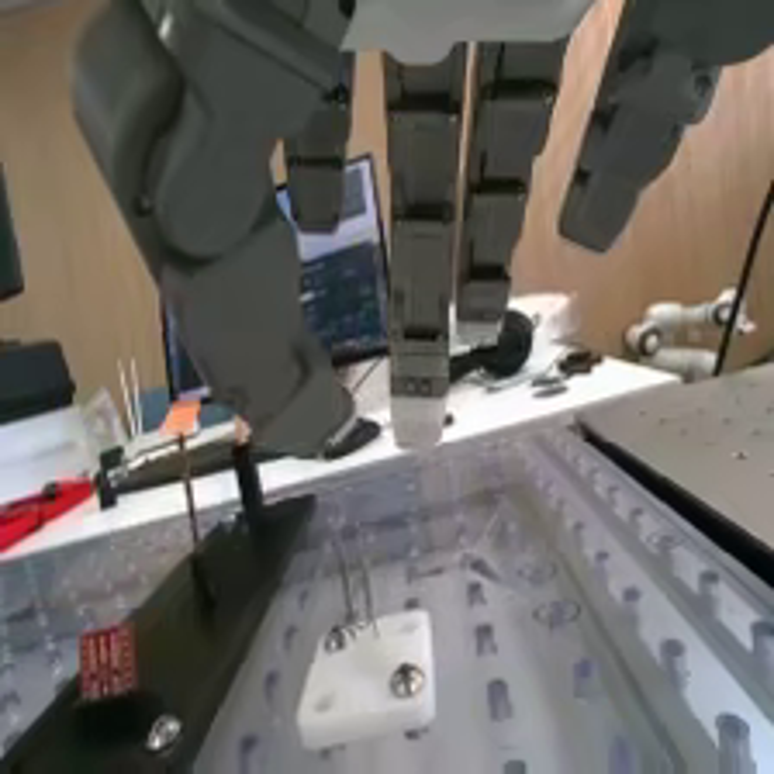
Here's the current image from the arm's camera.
Q1. An instruction says 'move ___ from the paper clip to reach the black bracket' in the camera's view. Which word would make it wrong, left or right?
A1. right

Q2. Would the test x < width / 2 evaluate to true for the black bracket?
A2. yes

Q3. With depth measured from the camera, does `depth(the small white block at pixel (361,689)) > depth(the paper clip)` hold?
A3. no

Q4. Which statement about distance from the camera is true: the paper clip is nearer or the small white block at pixel (361,689) is nearer?
A4. the small white block is nearer

